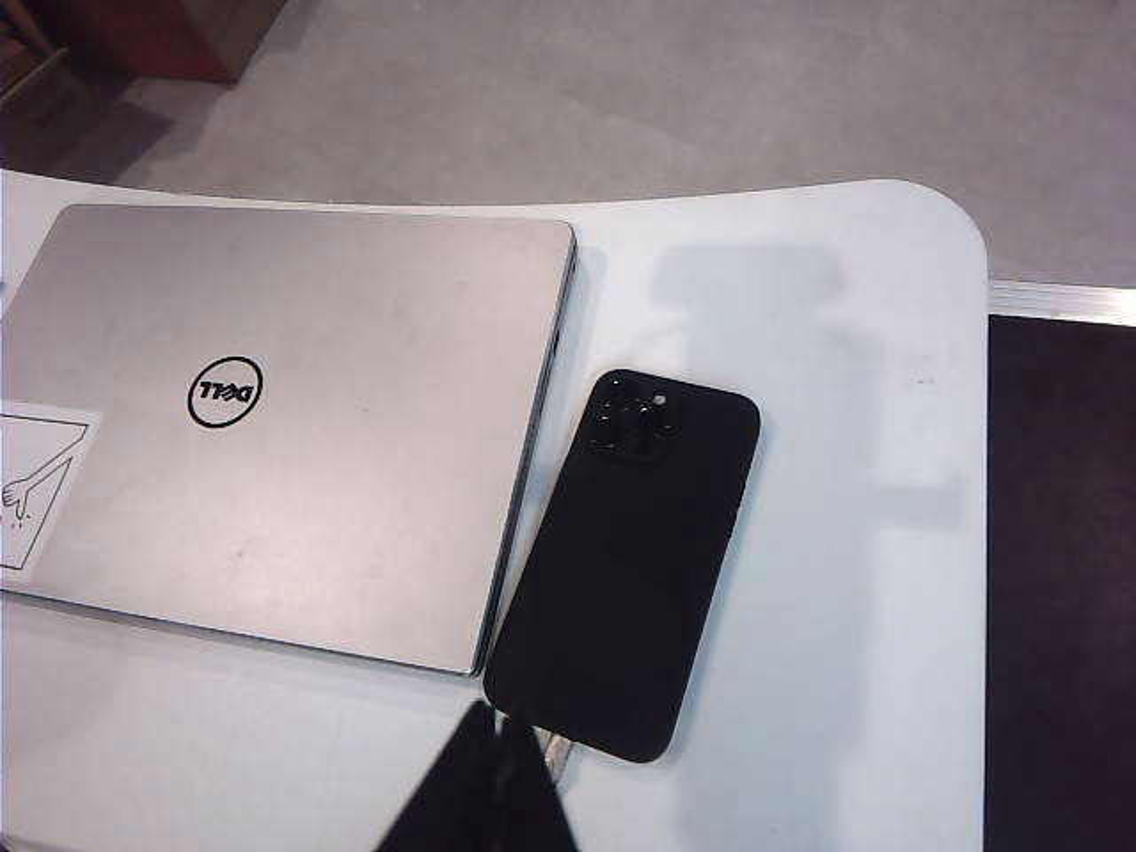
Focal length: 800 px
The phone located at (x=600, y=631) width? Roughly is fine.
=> 8 cm
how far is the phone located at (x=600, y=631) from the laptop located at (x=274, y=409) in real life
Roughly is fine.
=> 20 cm
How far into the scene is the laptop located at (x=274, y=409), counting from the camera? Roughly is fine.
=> 40 cm
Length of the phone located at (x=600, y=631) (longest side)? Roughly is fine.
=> 16 cm
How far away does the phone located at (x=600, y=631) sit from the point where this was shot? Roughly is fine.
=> 33 cm
